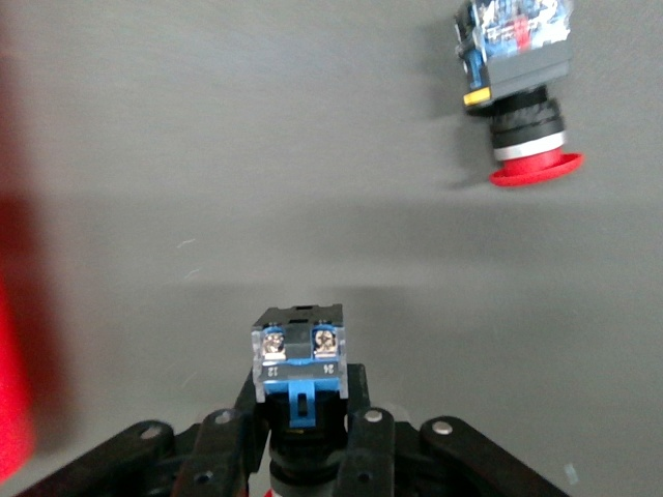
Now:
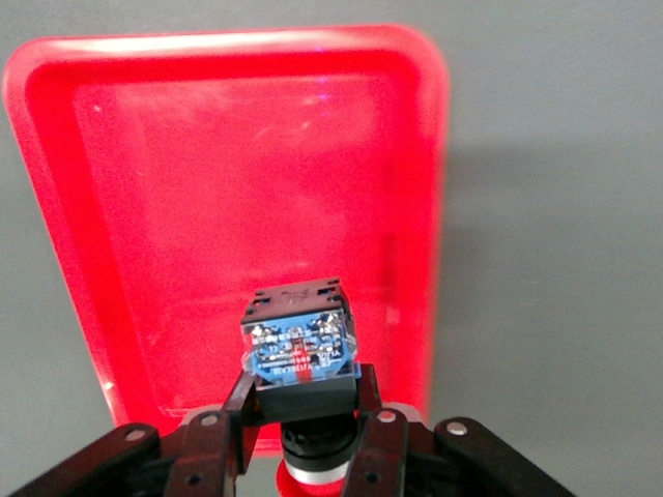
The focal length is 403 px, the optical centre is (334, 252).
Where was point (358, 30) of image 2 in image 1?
out of view
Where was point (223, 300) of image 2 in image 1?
out of view
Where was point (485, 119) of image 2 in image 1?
out of view
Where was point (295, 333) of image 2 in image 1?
moved
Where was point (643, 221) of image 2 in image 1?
[339, 154]
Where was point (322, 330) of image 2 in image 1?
moved
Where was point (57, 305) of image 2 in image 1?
out of view
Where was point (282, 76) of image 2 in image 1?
out of view
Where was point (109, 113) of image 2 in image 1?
out of view
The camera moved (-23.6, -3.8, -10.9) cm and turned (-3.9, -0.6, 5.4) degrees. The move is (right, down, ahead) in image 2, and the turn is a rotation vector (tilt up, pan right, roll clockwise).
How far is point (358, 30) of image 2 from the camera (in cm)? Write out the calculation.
Same point in image 1: out of view, so can't triangulate
Depth by eye ≈ 23.2 cm
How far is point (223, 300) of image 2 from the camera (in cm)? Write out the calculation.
Same point in image 1: out of view, so can't triangulate
Depth by eye ≈ 32.4 cm
